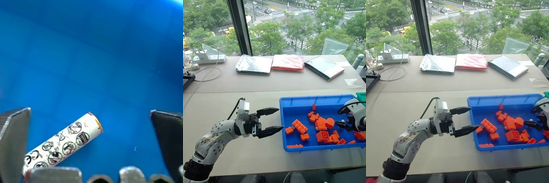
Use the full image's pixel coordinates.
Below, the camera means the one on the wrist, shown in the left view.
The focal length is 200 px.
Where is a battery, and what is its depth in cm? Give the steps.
Location: (62, 142)
Endpoints: (53, 136), (67, 157)
Size in pixels = sqrt((67 - 53)^2 + (157 - 136)^2) = 25 px
Real size ≈ 1.6 cm
Depth = focal length * real size / size in pixels = 200 * 1.6 / 25 = 12.8 cm
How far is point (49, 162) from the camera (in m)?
0.124
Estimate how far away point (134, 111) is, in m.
0.148
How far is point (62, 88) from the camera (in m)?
0.139
